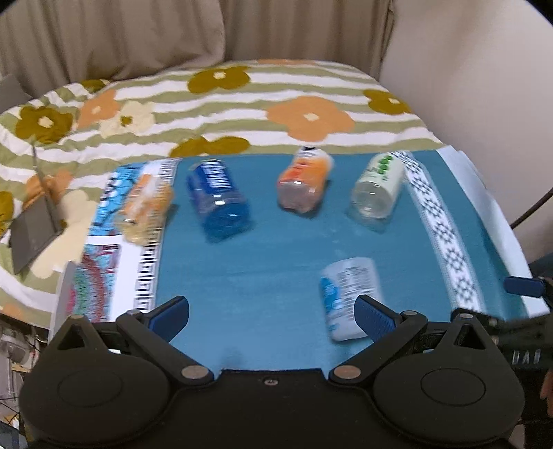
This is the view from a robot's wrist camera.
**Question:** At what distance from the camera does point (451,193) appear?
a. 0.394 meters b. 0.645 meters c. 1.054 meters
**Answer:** a

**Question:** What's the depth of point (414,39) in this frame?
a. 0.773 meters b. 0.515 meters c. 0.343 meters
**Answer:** a

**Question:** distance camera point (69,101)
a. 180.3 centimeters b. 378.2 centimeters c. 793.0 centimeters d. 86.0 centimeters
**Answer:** d

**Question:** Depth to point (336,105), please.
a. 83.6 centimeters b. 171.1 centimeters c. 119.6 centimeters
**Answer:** a

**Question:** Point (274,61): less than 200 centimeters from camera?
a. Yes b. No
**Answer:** a

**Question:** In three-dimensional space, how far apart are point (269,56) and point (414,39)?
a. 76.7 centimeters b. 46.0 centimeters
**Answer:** a

